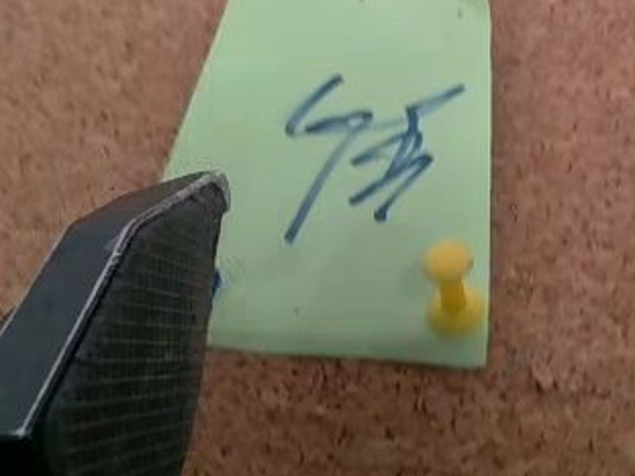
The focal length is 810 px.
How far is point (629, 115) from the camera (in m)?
0.141
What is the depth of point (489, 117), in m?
0.139
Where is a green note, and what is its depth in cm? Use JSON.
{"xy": [348, 158], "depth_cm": 13.5}
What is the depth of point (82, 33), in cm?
15.6
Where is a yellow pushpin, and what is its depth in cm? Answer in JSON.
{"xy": [452, 289], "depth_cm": 11.1}
